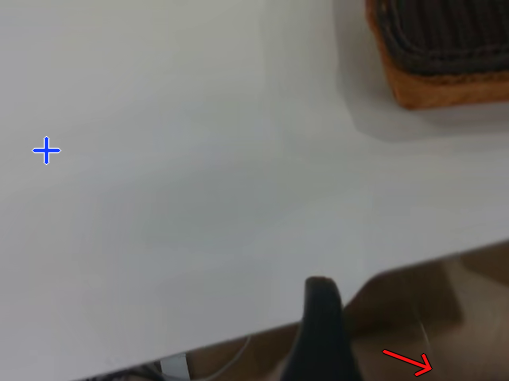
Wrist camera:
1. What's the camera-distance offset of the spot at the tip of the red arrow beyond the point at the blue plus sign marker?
about 614 millimeters
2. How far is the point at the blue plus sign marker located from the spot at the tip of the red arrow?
about 963 millimeters
